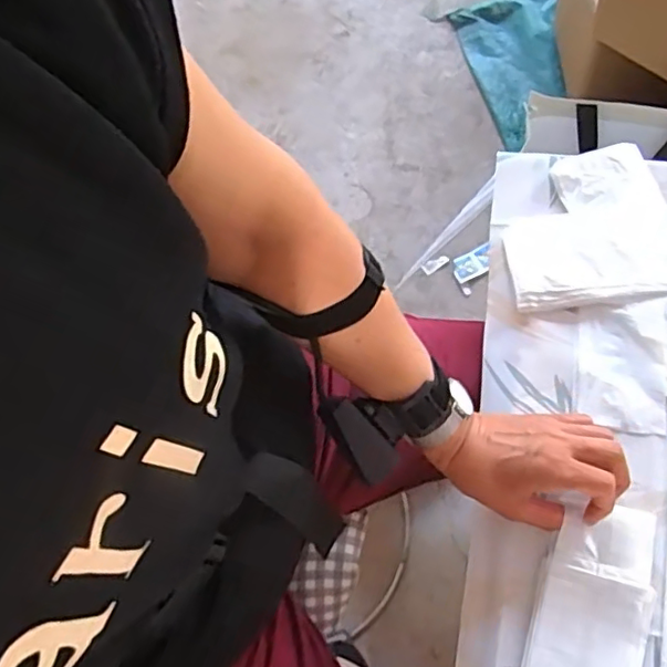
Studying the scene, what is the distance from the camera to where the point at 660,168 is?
1.963ft

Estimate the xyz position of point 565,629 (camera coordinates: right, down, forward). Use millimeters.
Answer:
(179, 225, 480)

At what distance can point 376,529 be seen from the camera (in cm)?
110.0

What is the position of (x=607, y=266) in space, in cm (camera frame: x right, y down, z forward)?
(25.6, -6.3, 56.0)

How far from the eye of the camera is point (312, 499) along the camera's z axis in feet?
1.528

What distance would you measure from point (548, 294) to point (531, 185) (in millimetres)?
135

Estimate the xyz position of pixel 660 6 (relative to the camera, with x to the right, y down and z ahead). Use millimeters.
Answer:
(480, -483, 844)

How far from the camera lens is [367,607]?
1.051 metres

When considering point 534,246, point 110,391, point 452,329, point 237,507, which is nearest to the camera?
point 110,391

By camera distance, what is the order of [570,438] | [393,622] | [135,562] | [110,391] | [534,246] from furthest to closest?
[393,622] > [534,246] > [570,438] > [135,562] > [110,391]

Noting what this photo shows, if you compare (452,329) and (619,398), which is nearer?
(619,398)

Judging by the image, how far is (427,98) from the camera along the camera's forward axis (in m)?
1.317

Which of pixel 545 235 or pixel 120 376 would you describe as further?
pixel 545 235

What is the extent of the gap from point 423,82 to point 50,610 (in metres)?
1.289

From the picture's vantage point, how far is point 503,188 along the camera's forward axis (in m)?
0.637

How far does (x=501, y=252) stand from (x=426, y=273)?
1.911ft

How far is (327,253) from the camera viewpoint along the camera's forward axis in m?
0.408

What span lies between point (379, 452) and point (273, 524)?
0.311 feet

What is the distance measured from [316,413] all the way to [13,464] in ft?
0.956

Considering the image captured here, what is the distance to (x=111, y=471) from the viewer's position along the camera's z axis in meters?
0.249

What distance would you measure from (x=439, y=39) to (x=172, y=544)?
1323 millimetres

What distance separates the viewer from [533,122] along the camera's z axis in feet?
3.229
